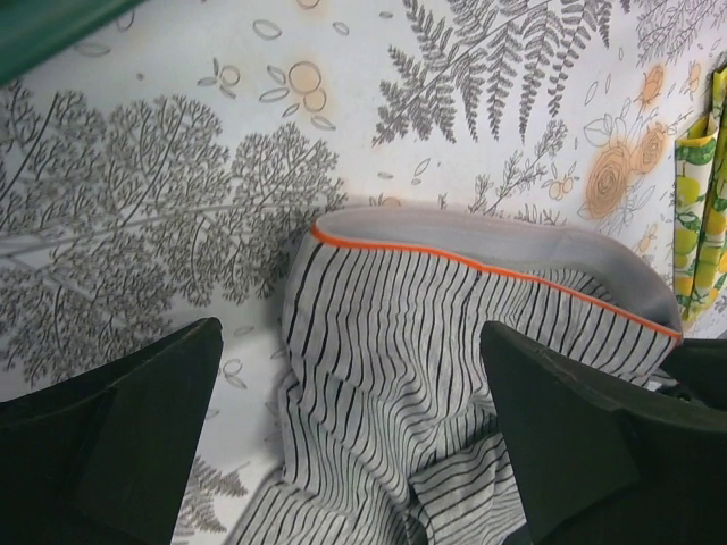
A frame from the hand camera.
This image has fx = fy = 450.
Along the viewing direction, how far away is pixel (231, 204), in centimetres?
14.5 cm, roughly.

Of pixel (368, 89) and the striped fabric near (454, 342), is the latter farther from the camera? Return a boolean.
True

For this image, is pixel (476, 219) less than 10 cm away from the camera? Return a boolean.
False

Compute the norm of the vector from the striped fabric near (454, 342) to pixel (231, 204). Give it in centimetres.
They're about 13.1 cm apart.

